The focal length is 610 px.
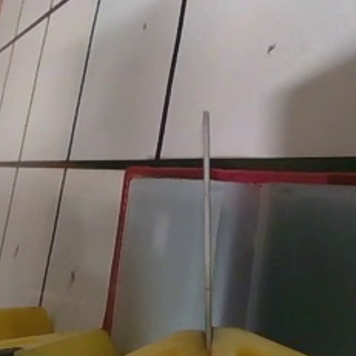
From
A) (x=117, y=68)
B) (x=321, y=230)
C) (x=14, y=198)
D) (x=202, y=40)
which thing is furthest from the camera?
(x=14, y=198)

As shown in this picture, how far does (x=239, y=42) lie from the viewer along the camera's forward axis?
6.86 inches

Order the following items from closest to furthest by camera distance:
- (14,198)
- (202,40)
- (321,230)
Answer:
(321,230)
(202,40)
(14,198)

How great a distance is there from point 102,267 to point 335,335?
13.4 centimetres

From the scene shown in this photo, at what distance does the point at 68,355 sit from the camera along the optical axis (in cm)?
16.0

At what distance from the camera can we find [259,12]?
16.7 centimetres

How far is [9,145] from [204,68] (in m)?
0.263

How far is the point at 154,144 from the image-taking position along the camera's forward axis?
0.696 feet

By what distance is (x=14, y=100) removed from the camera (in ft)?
1.429

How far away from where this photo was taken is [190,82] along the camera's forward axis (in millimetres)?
196

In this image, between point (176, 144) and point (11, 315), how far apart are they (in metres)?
0.118

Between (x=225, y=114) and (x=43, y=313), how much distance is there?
143 millimetres

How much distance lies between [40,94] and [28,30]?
9.7cm

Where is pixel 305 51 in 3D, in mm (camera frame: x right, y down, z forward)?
(31, -31, 145)

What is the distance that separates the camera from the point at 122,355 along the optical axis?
179 mm

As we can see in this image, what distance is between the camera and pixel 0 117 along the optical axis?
1.539 feet

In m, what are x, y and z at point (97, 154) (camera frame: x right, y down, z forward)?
(-0.034, -0.010, 0.261)

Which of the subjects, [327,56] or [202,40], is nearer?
[327,56]

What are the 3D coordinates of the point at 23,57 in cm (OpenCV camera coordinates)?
(-11.1, -8.7, 43.7)

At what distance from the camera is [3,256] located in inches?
14.65
